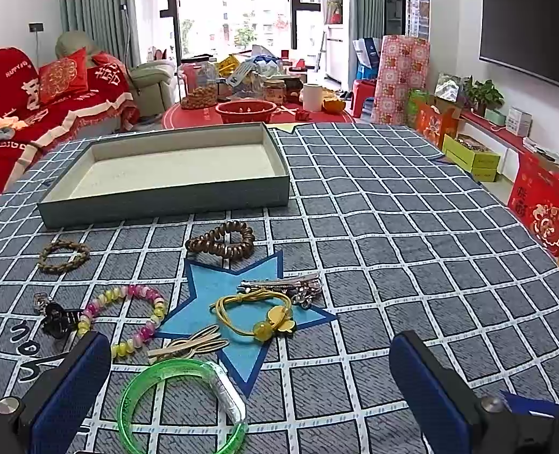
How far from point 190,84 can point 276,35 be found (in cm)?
370.4

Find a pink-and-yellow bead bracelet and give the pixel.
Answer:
[129,320]

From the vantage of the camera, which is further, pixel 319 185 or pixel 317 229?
pixel 319 185

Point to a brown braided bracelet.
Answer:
(63,255)

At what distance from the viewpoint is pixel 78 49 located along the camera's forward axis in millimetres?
2058

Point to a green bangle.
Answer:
(183,417)

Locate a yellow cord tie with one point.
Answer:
[258, 312]

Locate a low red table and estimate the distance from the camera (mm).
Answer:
(193, 117), 1133 mm

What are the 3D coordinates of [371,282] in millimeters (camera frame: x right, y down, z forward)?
(77, 45, 265)

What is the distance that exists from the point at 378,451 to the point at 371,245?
193 millimetres

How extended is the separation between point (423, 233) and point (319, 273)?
0.441 feet

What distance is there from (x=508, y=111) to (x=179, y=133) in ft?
7.676

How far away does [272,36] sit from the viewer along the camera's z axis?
14.019 ft

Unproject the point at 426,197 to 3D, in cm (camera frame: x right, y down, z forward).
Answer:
(18.9, -3.8, 39.3)

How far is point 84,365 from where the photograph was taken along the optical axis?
7.9 centimetres

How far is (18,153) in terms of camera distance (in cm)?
95.9

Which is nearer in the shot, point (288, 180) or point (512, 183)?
point (288, 180)

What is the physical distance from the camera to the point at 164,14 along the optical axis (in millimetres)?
3815

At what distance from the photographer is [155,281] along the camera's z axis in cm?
26.0

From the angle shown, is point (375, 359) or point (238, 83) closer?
point (375, 359)

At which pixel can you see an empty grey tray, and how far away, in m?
(172,201), 0.335 m

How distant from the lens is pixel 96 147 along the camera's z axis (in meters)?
0.477

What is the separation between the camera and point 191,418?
0.536 feet
